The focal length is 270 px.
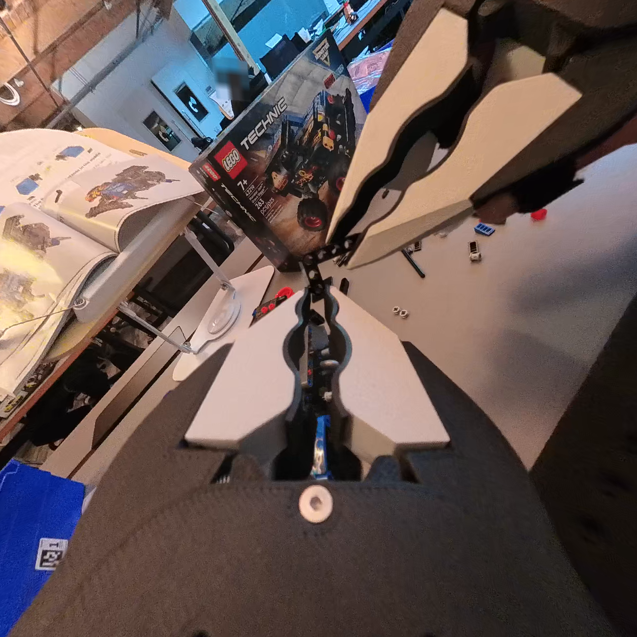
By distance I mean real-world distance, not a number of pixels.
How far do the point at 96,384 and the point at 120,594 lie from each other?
2.549 metres

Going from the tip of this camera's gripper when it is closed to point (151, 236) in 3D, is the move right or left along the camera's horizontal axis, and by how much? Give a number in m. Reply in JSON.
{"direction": "left", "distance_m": 0.213}

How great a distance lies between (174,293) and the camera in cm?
141.4

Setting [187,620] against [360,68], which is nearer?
[187,620]

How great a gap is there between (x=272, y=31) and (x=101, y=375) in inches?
253.58

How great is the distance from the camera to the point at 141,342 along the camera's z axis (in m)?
2.614

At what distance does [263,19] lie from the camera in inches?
190.89

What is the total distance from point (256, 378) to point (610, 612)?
0.520 feet

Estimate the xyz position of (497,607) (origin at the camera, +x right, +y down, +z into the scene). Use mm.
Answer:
(26, 41, 38)

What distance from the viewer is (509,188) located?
100 millimetres

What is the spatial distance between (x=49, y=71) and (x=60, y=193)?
701.6 cm

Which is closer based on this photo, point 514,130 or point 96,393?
point 514,130

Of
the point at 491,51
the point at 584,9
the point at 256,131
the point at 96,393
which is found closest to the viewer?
the point at 584,9

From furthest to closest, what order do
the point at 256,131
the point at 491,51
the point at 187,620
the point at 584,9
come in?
the point at 256,131 > the point at 491,51 > the point at 584,9 > the point at 187,620

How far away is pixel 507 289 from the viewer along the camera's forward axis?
214 mm

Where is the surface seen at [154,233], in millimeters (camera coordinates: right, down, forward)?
(-210, -110, 343)

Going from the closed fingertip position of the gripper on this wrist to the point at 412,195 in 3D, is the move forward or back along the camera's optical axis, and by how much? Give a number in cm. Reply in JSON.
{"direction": "back", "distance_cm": 3.5}

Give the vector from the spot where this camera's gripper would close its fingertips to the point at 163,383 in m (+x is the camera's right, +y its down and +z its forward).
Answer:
(-0.277, 0.132, 0.324)

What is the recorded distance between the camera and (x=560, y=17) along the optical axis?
86 mm

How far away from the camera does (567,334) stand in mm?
174

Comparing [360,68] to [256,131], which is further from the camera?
[360,68]

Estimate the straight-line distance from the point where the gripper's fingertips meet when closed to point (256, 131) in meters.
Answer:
0.281

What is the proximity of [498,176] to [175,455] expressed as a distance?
137 mm

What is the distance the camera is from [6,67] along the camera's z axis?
3.876m

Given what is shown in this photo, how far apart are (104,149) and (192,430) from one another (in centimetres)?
52.4

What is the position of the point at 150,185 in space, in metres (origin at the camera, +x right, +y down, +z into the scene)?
(-0.223, -0.176, 0.355)

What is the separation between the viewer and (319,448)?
16.8 cm
